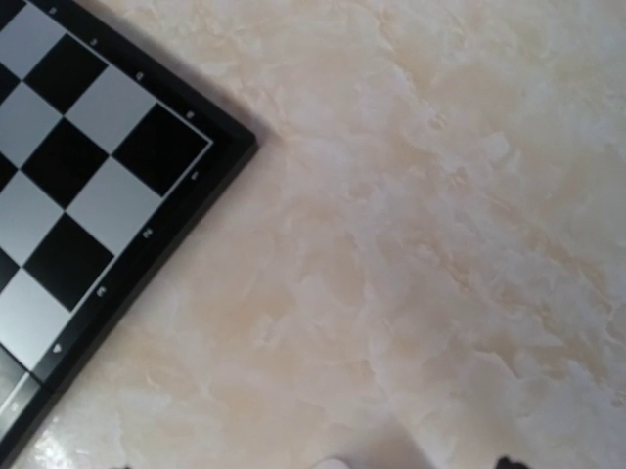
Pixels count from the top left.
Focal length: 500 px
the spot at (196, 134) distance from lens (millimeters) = 213
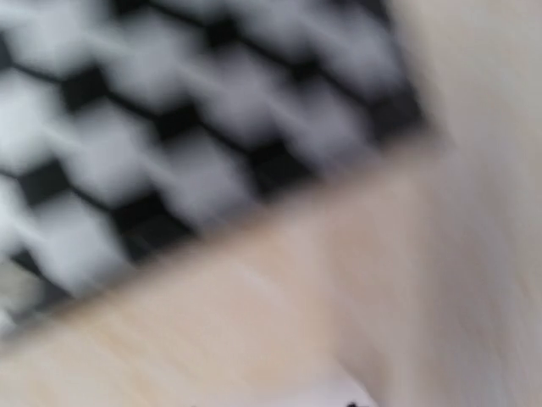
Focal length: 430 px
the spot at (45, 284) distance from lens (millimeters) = 186
